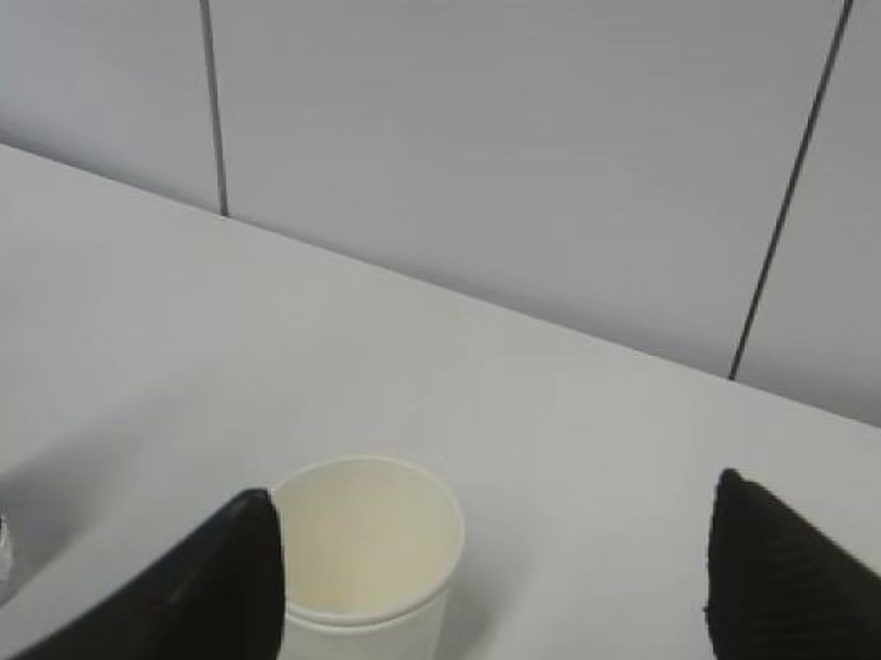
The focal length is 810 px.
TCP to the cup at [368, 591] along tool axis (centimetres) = 15.4
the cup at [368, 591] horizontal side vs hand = left
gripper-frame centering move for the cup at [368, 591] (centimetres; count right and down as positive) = (-4.8, 13.6)
